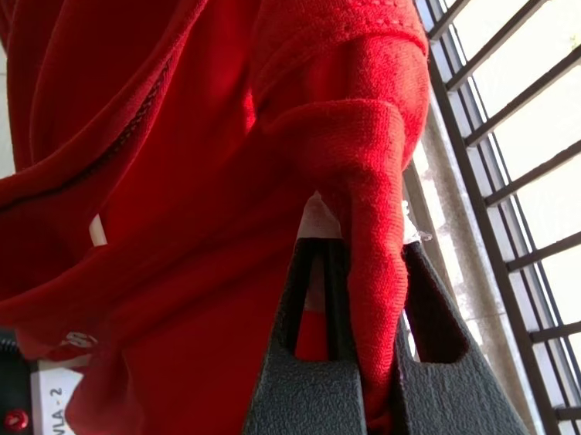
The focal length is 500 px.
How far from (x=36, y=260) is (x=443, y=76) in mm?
994

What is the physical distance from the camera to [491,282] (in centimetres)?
94.4

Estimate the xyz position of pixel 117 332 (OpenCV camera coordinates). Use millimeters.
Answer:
(-51, 34, 150)

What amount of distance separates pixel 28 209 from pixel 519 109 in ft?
2.98

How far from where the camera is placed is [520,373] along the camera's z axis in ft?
2.91

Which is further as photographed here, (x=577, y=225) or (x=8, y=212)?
(x=577, y=225)

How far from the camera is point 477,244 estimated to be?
0.97 metres

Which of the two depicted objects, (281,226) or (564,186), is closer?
(281,226)

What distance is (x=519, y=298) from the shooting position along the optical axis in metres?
0.88

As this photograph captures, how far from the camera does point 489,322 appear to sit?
910mm

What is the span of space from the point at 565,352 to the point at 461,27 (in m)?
0.69

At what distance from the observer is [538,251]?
2.731 ft

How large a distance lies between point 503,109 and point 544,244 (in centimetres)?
26.0

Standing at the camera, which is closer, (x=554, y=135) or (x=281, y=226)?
(x=281, y=226)

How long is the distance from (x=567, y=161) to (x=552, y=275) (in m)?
0.23

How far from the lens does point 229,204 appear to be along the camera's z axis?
130mm

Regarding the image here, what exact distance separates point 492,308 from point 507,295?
4.6 centimetres

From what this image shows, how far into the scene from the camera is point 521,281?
897 millimetres

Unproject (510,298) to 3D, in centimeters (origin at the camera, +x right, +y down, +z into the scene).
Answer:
(39.7, 14.5, 88.8)

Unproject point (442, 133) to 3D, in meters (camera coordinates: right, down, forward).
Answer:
(0.321, -0.179, 1.052)

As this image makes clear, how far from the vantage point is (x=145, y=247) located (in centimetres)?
13.6
